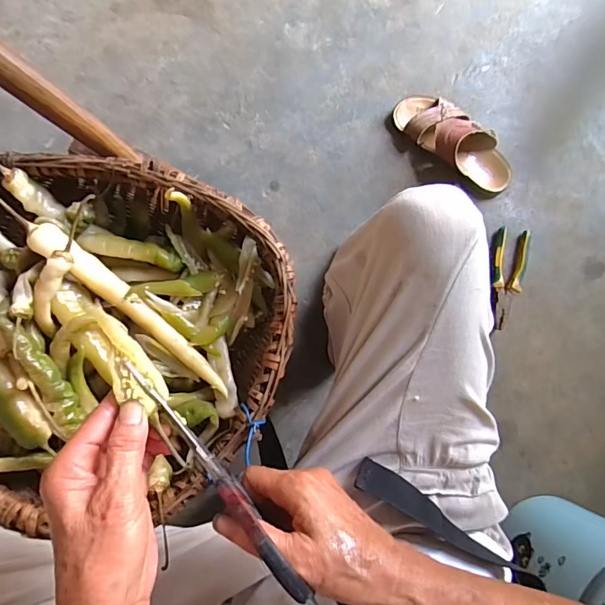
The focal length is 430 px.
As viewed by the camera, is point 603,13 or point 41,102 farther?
point 603,13

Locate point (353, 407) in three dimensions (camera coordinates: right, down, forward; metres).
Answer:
(0.048, 0.098, 0.403)

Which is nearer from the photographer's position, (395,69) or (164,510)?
(164,510)

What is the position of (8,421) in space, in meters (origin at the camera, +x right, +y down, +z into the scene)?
(-0.257, 0.105, 0.376)

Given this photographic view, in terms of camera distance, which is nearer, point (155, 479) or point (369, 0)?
point (155, 479)

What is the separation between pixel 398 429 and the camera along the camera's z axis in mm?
401

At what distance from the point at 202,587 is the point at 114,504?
214 millimetres

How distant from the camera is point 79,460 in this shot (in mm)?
262

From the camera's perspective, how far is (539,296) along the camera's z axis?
0.861m

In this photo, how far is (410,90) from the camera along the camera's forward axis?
0.848 m

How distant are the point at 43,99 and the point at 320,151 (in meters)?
0.531

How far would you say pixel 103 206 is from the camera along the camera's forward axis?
1.585 ft

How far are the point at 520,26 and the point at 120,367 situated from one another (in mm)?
973

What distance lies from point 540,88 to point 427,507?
83.4 centimetres

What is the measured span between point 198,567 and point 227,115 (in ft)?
2.507

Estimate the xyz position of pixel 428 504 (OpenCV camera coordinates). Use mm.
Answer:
(120, 192, 408)

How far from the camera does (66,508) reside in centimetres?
24.2

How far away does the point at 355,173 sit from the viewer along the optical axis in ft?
2.749

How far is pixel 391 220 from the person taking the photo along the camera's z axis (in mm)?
377

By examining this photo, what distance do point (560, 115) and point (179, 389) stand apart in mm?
881

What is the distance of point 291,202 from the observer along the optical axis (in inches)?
33.13
